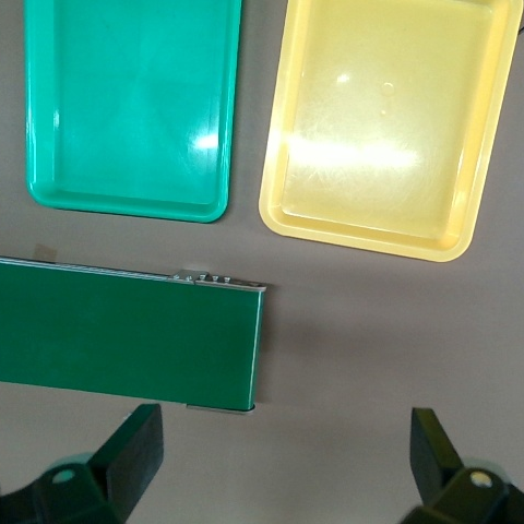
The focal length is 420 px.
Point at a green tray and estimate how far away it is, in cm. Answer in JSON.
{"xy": [130, 110], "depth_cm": 52.8}
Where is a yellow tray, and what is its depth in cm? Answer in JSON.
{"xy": [386, 120], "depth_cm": 52.3}
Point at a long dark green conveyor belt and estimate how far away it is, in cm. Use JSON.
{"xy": [109, 333], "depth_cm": 50.0}
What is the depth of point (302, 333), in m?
0.569
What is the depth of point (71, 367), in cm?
50.7
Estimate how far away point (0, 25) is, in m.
0.517
